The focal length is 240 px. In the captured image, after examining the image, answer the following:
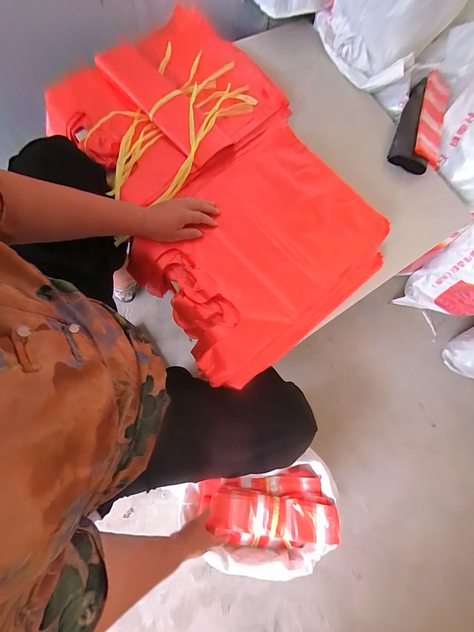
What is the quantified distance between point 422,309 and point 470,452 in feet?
1.981

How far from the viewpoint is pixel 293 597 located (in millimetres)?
746

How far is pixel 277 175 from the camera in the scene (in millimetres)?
574

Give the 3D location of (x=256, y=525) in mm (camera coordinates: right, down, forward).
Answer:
(47, 521, 589)

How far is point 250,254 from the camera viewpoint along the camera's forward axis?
539 millimetres

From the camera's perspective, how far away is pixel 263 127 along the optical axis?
0.613m

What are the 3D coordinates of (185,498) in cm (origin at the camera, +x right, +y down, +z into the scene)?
(-13.2, 46.9, 61.0)

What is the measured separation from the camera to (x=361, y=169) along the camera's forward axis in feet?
3.228

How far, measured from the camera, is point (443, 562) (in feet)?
2.848

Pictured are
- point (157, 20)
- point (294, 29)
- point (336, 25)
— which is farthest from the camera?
point (294, 29)

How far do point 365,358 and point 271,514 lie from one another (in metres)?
0.705

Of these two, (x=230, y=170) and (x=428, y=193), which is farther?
(x=428, y=193)

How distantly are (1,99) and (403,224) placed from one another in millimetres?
1314

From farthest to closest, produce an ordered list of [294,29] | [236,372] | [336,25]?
[294,29] > [336,25] > [236,372]

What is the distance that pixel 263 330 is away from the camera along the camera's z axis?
49.6cm

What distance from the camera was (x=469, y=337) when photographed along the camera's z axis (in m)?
0.986

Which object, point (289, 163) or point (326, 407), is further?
point (326, 407)

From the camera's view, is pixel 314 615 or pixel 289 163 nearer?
pixel 289 163

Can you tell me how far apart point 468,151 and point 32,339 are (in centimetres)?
104.6

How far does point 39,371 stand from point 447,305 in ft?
4.055

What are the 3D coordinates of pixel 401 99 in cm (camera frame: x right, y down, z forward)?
(47.3, -62.4, 72.2)

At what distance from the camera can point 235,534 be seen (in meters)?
0.592

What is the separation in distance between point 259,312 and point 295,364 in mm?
466
